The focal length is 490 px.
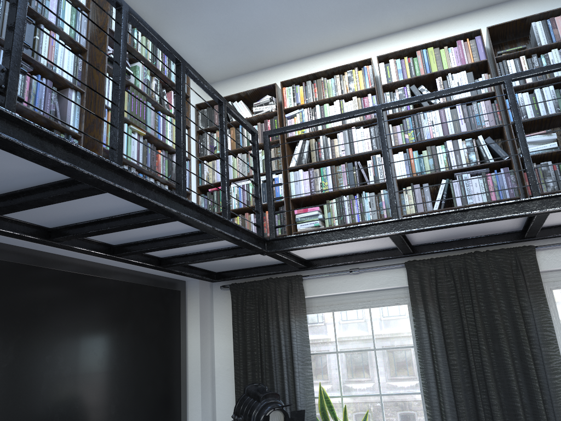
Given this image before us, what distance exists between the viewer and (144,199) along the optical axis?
210cm

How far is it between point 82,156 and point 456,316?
2.93 metres

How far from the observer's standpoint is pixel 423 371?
142 inches

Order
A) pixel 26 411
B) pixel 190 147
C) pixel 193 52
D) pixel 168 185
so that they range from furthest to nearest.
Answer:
pixel 193 52, pixel 190 147, pixel 168 185, pixel 26 411

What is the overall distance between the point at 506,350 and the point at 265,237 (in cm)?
199

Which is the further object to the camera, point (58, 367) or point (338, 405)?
point (338, 405)

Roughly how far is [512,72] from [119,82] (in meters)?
3.07

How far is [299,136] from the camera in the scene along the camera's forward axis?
431 cm

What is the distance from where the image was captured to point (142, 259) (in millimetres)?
3474

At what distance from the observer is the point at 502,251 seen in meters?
3.61

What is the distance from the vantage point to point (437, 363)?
353 cm

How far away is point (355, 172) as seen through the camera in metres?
4.02

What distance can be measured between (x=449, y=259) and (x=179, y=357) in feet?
7.56

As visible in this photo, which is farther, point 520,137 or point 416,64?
point 416,64

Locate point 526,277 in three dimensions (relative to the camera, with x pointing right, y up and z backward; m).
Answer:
(1.77, -0.62, -3.50)

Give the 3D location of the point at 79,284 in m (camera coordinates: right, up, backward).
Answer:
(-1.28, -0.60, -3.09)

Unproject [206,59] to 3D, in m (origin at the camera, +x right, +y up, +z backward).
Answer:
(-0.72, 1.28, -4.74)

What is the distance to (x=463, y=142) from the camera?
3766 mm

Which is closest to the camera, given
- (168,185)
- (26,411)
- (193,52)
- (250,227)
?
(26,411)

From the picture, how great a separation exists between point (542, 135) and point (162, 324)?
3.24 metres

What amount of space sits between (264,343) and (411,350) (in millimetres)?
1188

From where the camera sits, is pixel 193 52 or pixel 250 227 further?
pixel 193 52

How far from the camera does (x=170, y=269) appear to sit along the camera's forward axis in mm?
3741
